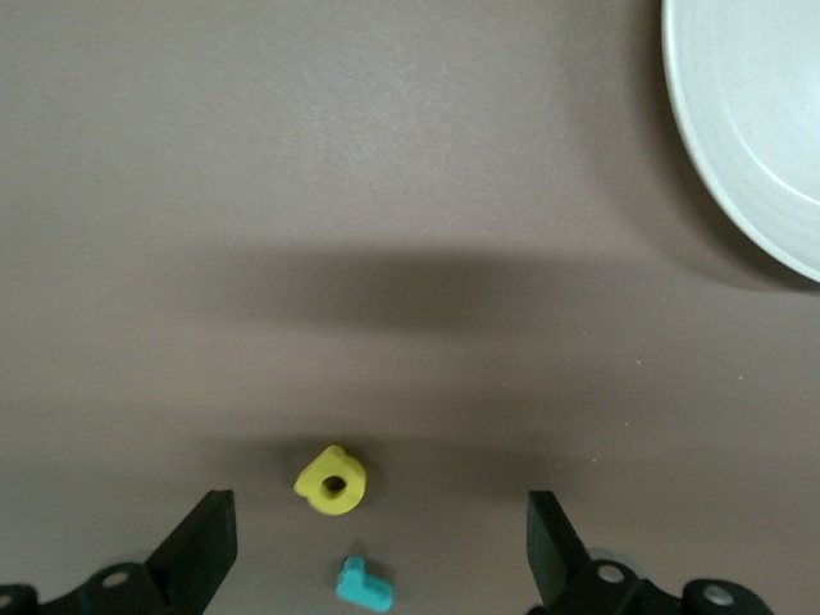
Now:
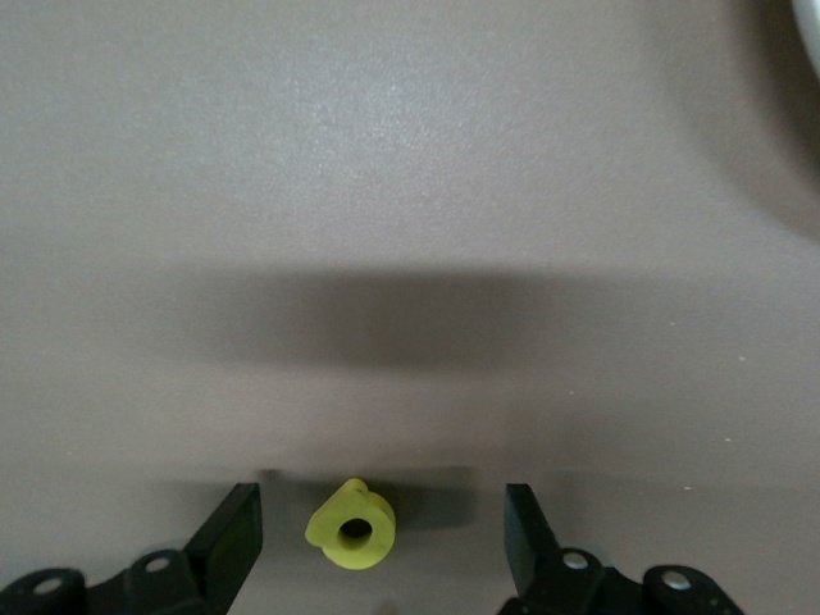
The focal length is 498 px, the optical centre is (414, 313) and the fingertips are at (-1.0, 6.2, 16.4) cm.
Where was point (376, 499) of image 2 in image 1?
[351, 461]
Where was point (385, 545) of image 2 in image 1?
[356, 496]
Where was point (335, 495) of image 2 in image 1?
[319, 457]
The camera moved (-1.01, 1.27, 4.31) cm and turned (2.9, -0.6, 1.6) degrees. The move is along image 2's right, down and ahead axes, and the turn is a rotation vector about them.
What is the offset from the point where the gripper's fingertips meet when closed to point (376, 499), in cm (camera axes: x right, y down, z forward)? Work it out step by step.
Match in image 1: (351, 461)
Lens distortion: small
Without the rotation = (351, 461) rotated by (-2.9, 0.6, -1.6) degrees = (360, 490)
Shift in x = 360 - 376 = -16 px
Pixels from centre = 360 - 414 = -54 px
Depth = (focal length * move right - pixels from centre * move ahead) / shift = (498 * (-1.01) - (-54) * 4.31) / (-16) = (-502.98 - (-232.74)) / (-16) = -270.24 / (-16) = 16.9 cm
Right of the camera = (x - centre x) * depth / focal length = (376 - 414) * 16.9 / 498 = -1.3 cm
Down from the camera = (y - centre y) * depth / focal length = (499 - 313) * 16.9 / 498 = 6.3 cm
Offset = (right, down, depth) - fingertips = (-1.3, 6.3, 16.9) - (-1.0, 6.2, 16.4) = (-0.3, 0.1, 0.5) cm
If I closed now, would that point be between the fingertips? yes
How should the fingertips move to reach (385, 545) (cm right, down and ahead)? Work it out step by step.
Match in image 1: (356, 496)
Lens distortion: small
Without the rotation = (356, 496) rotated by (-2.9, 0.6, -1.6) degrees = (366, 526)
Shift in x = 366 - 385 = -19 px
Pixels from centre = 366 - 414 = -48 px
Depth = (focal length * move right - pixels from centre * move ahead) / shift = (498 * (-1.01) - (-48) * 4.31) / (-19) = (-502.98 - (-206.88)) / (-19) = -296.1 / (-19) = 15.6 cm
Right of the camera = (x - centre x) * depth / focal length = (385 - 414) * 15.6 / 498 = -0.9 cm
Down from the camera = (y - centre y) * depth / focal length = (545 - 313) * 15.6 / 498 = 7.3 cm
Offset = (right, down, depth) - fingertips = (-0.9, 7.3, 15.6) - (-1.0, 6.2, 16.4) = (0.1, 1.1, -0.8) cm
If I closed now, would that point be between the fingertips? maybe
